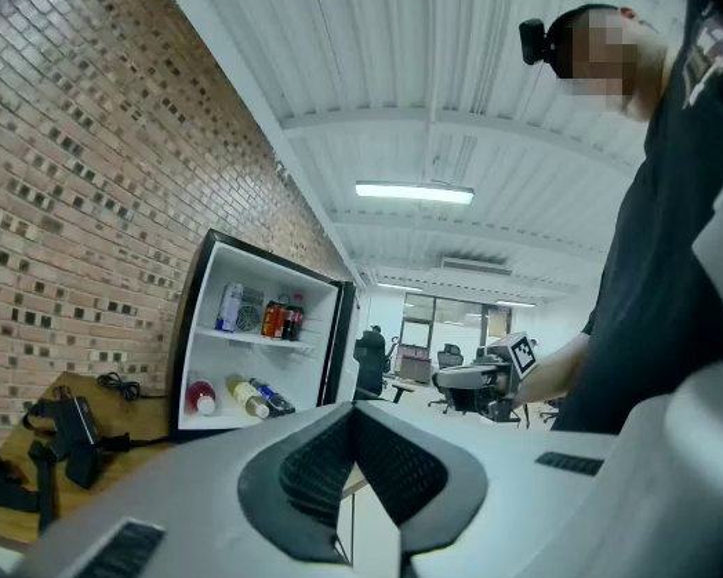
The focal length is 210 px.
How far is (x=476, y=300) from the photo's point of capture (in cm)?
449.7

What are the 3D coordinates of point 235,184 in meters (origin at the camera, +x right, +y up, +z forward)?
(-0.910, 0.778, 1.284)

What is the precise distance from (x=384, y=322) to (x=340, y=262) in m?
1.712

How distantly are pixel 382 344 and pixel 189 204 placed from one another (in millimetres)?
2021

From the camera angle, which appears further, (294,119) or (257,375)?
(294,119)

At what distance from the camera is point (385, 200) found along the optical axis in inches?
115.94

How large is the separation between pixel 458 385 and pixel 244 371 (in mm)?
652

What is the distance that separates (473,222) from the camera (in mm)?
2996

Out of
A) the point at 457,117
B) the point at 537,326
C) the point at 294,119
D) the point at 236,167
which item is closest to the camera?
the point at 236,167

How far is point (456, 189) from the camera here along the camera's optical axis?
183.8cm

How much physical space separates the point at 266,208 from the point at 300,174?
71.3cm

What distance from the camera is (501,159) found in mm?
1773

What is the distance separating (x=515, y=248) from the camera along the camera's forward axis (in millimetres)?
3270

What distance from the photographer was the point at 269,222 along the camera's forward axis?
69.95 inches

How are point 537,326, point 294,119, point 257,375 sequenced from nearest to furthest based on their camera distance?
1. point 257,375
2. point 294,119
3. point 537,326

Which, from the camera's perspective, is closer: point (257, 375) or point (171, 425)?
point (171, 425)

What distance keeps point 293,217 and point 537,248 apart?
3.828 metres

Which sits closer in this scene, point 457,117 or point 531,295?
point 457,117

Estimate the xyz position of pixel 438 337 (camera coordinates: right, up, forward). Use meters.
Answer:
(1.771, -1.104, 4.605)

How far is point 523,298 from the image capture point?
4502 millimetres

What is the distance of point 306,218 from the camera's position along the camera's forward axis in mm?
2475

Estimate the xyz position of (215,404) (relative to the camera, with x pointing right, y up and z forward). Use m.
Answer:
(-0.397, -0.319, 0.450)

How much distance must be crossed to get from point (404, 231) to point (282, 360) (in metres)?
3.196
